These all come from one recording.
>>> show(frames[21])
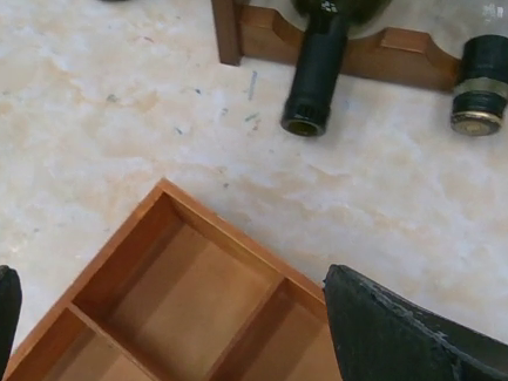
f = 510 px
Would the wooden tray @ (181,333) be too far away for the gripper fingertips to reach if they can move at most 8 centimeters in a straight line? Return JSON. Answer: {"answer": true}
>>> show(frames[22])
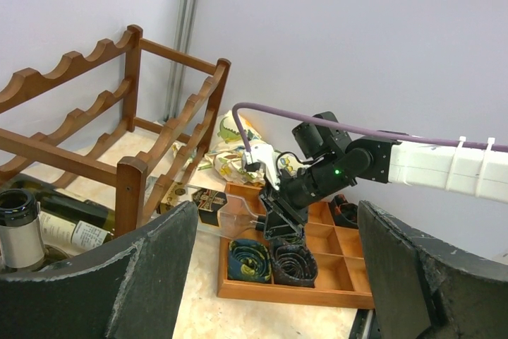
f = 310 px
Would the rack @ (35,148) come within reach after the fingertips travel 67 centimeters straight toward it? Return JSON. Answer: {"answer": true}
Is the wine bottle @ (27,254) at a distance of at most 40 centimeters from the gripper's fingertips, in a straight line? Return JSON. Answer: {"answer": true}
